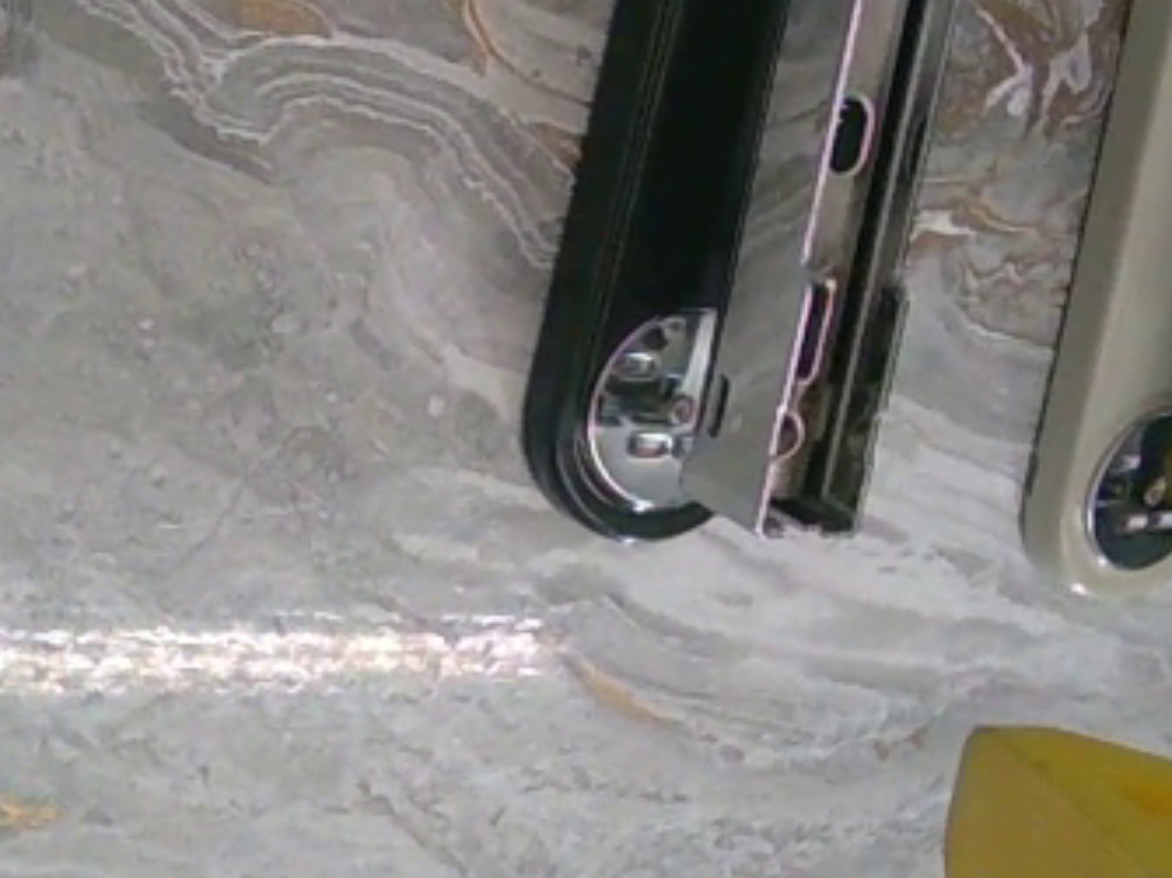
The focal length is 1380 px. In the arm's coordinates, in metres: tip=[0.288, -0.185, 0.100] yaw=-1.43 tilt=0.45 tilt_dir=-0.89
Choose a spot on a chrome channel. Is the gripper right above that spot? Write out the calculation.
Chrome channel: pixel (806, 8)
Going straight down, the gripper lands at: (157, 428)
Offset right in the image ≈ 0.074 m
Offset up in the image ≈ 0.051 m
Image right, in the arm's axes = (cos(yaw), sin(yaw)) = (cos(-1.43), sin(-1.43)) = (0.140, -0.990)
Image up, in the arm's axes = (-sin(yaw), cos(yaw)) = (0.990, 0.140)
Move = offset right · image right + offset up · image up = 0.074 · (0.140, -0.990) + 0.051 · (0.990, 0.140) = (0.061, -0.066) m
New position = tip + move = (0.288, -0.185) + (0.061, -0.066) = (0.349, -0.251) m
Length of the move = √(0.061² + (-0.066)²) = 0.090 m
Lined up (within 0.02 m)? 0.090 ≥ 0.02, so no
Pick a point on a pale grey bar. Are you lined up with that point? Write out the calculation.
Pale grey bar: pixel (1163, 148)
Going straight down, the gripper lands at: (157, 428)
Offset right in the image ≈ 0.154 m
Offset up in the image ≈ 0.030 m
Image right, in the arm's axes = (cos(yaw), sin(yaw)) = (cos(-1.43), sin(-1.43)) = (0.140, -0.990)
Image up, in the arm's axes = (-sin(yaw), cos(yaw)) = (0.990, 0.140)
Move = offset right · image right + offset up · image up = 0.154 · (0.140, -0.990) + 0.030 · (0.990, 0.140) = (0.051, -0.148) m
New position = tip + move = (0.288, -0.185) + (0.051, -0.148) = (0.339, -0.333) m
Length of the move = √(0.051² + (-0.148)²) = 0.157 m
Lined up (within 0.02 m)? 0.157 ≥ 0.02, so no
